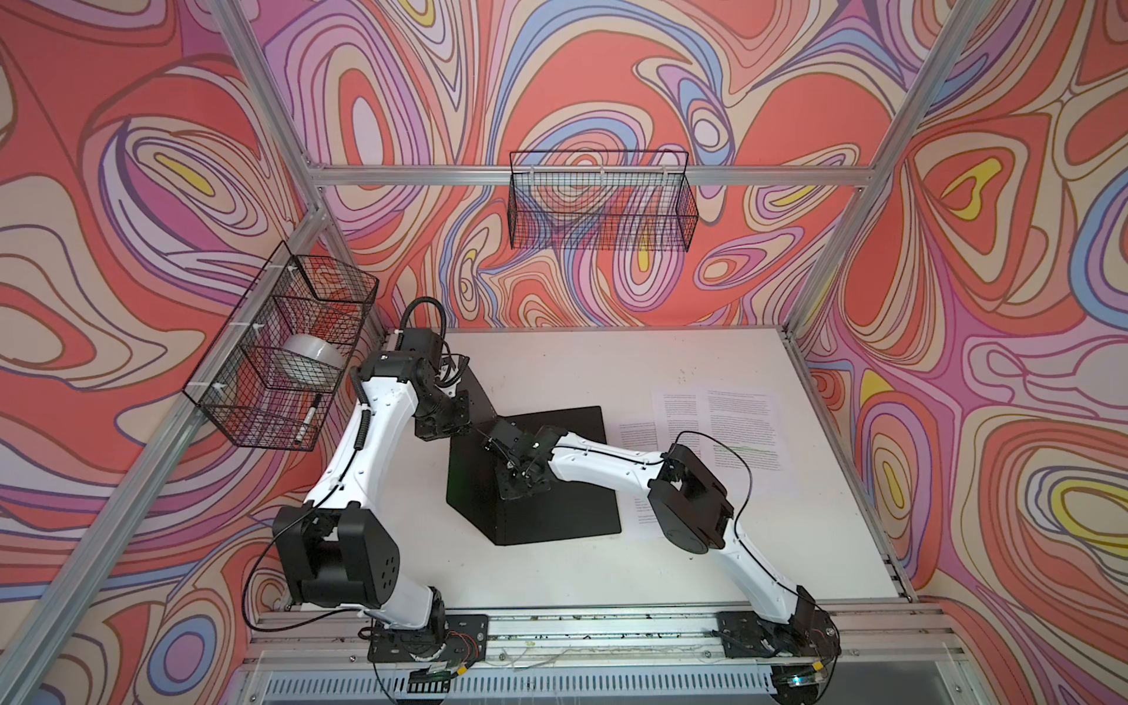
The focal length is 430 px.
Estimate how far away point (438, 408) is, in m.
0.68
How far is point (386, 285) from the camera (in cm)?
115.6
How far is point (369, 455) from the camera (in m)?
0.47
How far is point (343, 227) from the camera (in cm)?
102.1
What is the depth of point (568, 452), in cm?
65.7
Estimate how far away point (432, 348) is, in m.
0.68
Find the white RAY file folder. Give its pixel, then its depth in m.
(592, 507), 0.901 m
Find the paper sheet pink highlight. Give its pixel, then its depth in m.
(638, 434), 1.020 m
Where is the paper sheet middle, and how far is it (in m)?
(682, 417), 1.056 m
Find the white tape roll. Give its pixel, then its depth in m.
(315, 348), 0.752 m
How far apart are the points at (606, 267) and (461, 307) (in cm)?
42.3
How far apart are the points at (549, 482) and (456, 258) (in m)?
0.62
